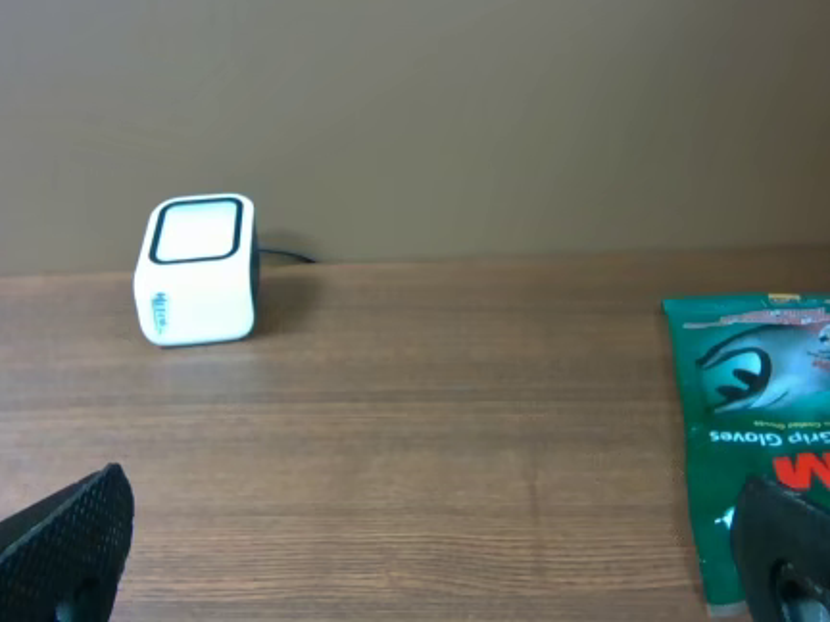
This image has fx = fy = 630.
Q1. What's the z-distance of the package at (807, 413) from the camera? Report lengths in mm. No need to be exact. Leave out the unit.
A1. 373

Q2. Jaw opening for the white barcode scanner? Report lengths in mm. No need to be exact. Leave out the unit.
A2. 94

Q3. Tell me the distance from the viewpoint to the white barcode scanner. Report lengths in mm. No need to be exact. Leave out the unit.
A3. 490

